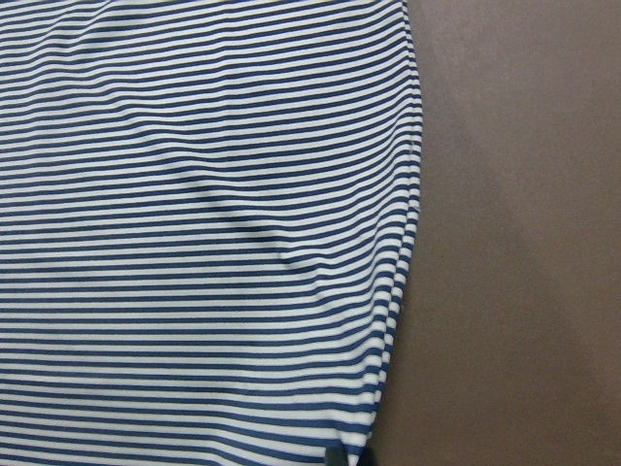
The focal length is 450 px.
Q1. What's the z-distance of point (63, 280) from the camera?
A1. 26.8 centimeters

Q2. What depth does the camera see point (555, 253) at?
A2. 21.9 centimeters

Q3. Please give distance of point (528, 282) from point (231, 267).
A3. 15.3 centimeters

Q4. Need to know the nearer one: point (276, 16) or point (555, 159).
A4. Point (555, 159)

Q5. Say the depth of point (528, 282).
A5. 22.0 centimeters

